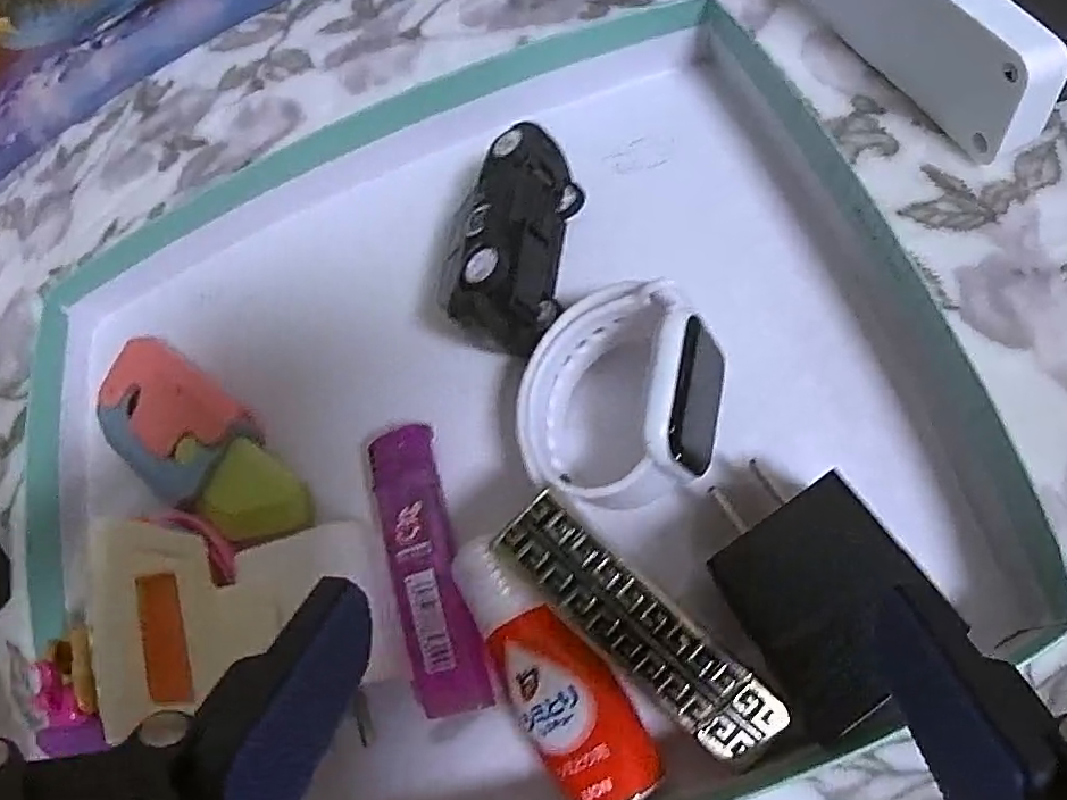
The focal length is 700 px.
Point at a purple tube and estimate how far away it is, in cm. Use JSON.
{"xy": [448, 659], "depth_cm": 16.5}
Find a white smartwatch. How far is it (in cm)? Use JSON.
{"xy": [632, 310], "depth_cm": 18.2}
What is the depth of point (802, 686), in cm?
13.6
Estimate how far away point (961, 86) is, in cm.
20.4
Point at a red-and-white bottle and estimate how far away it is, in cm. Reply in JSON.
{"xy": [561, 690], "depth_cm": 15.0}
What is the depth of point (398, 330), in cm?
21.7
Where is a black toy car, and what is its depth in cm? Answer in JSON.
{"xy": [499, 284], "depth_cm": 18.4}
